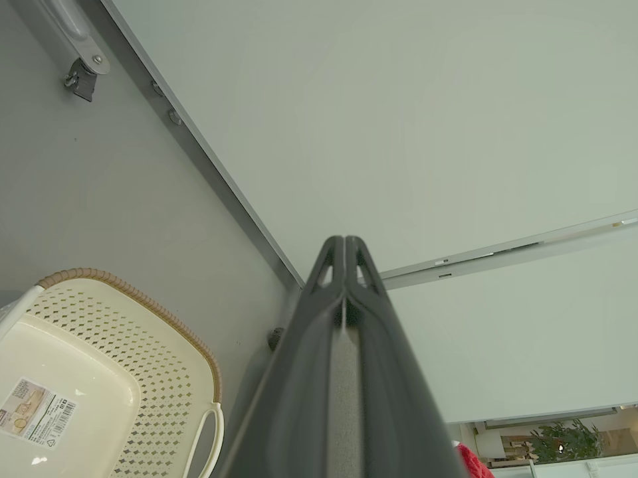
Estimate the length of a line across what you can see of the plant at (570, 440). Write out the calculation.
True size ≈ 70.4 cm
Edges: (532, 444), (599, 437)
Size in the image = √((599 − 532)² + (444 − 437)²) = 67 px
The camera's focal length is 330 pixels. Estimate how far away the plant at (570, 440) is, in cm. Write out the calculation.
Distance from the camera = focal length × true size ÷ size in the image = 330 × 70.4 ÷ 67 = 346.7 cm
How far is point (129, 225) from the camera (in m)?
0.589
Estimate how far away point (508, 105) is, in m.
0.624
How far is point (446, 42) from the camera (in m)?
0.568
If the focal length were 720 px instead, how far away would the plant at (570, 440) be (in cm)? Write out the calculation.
Distance from the camera = focal length × true size ÷ size in the image = 720 × 70.4 ÷ 67 = 756.5 cm
